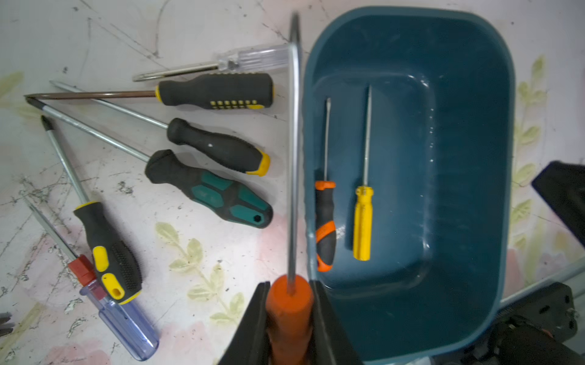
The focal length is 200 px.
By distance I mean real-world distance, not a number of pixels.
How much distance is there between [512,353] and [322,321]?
1.023 feet

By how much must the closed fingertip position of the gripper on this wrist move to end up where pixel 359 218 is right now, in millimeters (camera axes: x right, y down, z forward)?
(69, -14, 106)

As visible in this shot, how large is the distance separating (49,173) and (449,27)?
0.333m

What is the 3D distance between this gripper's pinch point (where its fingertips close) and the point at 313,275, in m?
0.055

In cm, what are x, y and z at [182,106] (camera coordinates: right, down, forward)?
(-9.6, -6.0, 18.3)

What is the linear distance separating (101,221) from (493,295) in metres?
0.338

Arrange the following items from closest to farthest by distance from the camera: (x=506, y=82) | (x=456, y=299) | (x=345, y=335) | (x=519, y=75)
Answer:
(x=345, y=335)
(x=506, y=82)
(x=456, y=299)
(x=519, y=75)

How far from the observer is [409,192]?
0.715 ft

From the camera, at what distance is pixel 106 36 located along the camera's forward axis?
0.556 feet

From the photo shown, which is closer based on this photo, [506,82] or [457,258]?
[506,82]

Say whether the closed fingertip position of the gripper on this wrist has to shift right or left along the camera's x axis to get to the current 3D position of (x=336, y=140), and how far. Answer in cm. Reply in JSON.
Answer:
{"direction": "right", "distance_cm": 4.6}

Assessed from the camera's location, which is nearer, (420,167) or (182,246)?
(182,246)

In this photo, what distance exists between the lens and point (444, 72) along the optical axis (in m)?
0.188

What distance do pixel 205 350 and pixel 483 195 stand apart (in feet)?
0.992

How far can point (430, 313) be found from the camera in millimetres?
198

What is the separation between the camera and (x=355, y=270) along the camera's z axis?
8.53 inches

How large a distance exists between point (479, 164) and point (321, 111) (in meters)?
0.156

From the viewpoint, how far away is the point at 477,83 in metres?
0.175

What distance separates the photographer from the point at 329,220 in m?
0.192

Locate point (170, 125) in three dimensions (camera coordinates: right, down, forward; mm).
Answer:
(-97, -41, 168)

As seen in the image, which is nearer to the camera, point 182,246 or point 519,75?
point 182,246

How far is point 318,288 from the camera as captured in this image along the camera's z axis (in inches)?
3.42

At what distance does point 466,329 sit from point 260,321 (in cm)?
21.0

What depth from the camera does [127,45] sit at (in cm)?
17.2

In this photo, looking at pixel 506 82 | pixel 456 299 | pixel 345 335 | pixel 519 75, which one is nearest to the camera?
pixel 345 335

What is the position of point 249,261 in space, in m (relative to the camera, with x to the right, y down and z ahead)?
(-0.039, 0.076, 0.204)

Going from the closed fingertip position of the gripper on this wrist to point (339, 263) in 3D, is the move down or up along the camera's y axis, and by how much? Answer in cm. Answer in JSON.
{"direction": "down", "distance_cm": 3.2}
